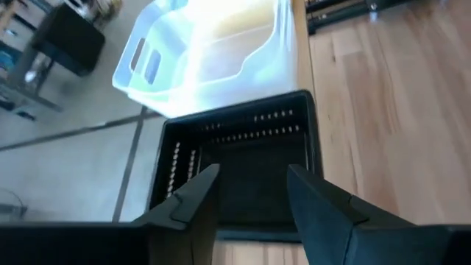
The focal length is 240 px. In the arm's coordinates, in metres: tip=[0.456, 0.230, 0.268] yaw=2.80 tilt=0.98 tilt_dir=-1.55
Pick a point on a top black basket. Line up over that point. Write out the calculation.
Top black basket: pixel (239, 165)
Going straight down, the gripper lands at: (341, 242)
Offset right in the image ≈ -0.071 m
Offset up in the image ≈ 0.065 m
Image right, in the arm's axes = (cos(yaw), sin(yaw)) = (cos(2.80), sin(2.80)) = (-0.942, 0.335)
Image up, in the arm's axes = (-sin(yaw), cos(yaw)) = (-0.335, -0.942)
Move = offset right * image right + offset up * image up = -0.071 * (-0.942, 0.335) + 0.065 * (-0.335, -0.942) = (0.045, -0.085) m
Goal = tip + move = (0.456, 0.230) + (0.045, -0.085) = (0.501, 0.145) m
Length of the move = sqrt(0.045^2 + (-0.085)^2) = 0.096 m
Lined up already (within 0.02 m)? 0.096 >= 0.02, so no
